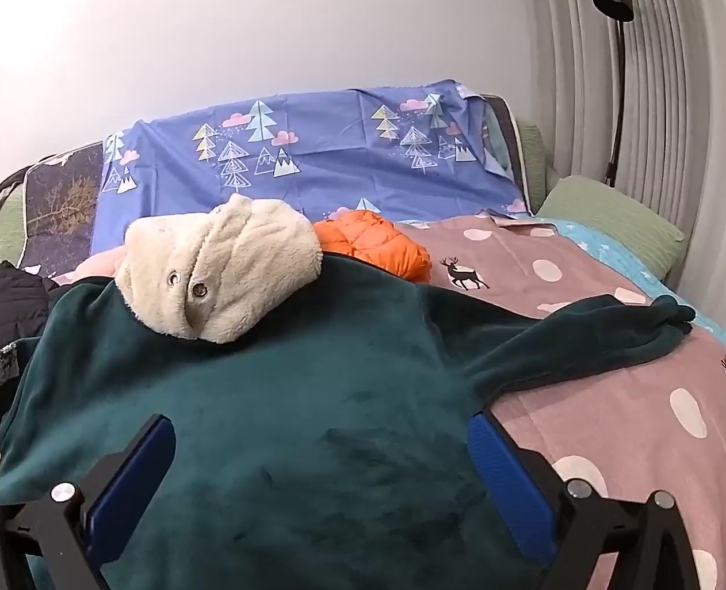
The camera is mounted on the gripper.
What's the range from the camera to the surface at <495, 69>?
46.2 inches
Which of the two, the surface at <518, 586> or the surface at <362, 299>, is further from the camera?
the surface at <362, 299>
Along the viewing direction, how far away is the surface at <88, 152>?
36.8 inches
